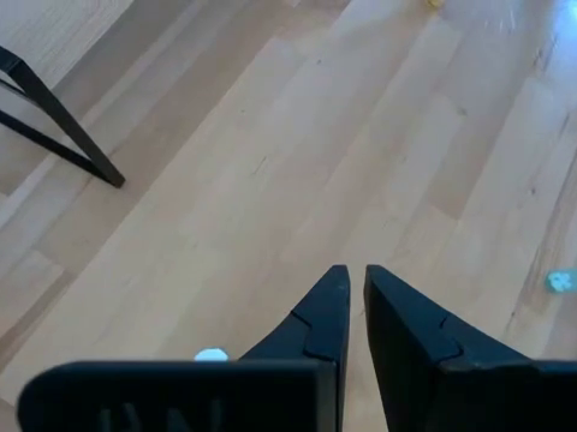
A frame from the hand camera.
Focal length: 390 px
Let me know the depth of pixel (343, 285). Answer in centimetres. approximately 9.1cm
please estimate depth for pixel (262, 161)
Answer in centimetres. approximately 39.8cm
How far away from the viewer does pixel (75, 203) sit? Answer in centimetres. approximately 36.8cm
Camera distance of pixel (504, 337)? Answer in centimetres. approximately 37.8cm
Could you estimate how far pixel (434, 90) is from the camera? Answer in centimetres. approximately 44.3cm
